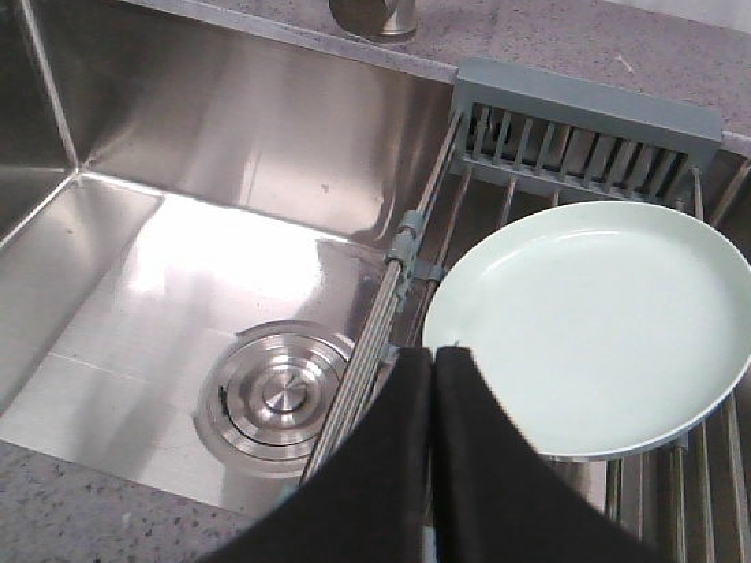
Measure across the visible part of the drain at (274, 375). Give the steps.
Real span: about 12.6 cm
Endpoints: (237, 467), (296, 322)
Apparent span = sqrt((296 - 237)^2 + (467 - 322)^2) = 157 px
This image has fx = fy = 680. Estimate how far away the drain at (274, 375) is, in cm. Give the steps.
Distance = focal length * real span / apparent span = 680 * 12.6 / 157 = 54.6 cm
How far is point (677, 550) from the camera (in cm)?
35.0
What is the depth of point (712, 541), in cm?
32.4
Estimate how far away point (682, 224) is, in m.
0.41
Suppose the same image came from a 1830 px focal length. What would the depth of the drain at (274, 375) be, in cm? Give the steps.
Distance = focal length * real span / apparent span = 1830 * 12.6 / 157 = 146.9 cm
